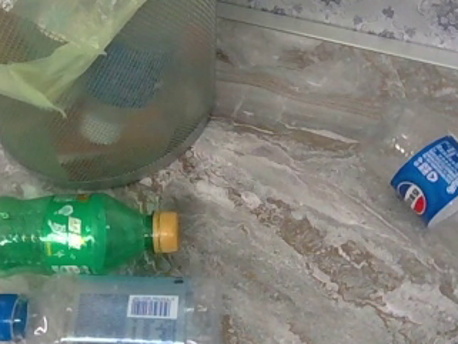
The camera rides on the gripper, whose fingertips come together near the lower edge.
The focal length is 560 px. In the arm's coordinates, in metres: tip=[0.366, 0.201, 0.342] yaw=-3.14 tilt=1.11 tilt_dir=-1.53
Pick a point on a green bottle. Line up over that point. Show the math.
Green bottle: at (86, 233)
Spot straight below the gripper: below the image
Gap right in the image ≈ -0.096 m
Gap up in the image ≈ 0.156 m
Image right, in the arm's axes = (cos(yaw), sin(yaw)) = (cos(-3.14), sin(-3.14)) = (-1.000, -0.002)
Image up, in the arm's axes = (-sin(yaw), cos(yaw)) = (0.002, -1.000)
Move = gap right × image right + gap up × image up = -0.096 × (-1.000, -0.002) + 0.156 × (0.002, -1.000) = (0.096, -0.156) m
Goal = tip + move = (0.366, 0.201) + (0.096, -0.156) = (0.462, 0.045) m
Length of the move = √(0.096² + (-0.156)²) = 0.183 m
Lined up before the move (within 0.02 m)? 0.183 ≥ 0.02, so no
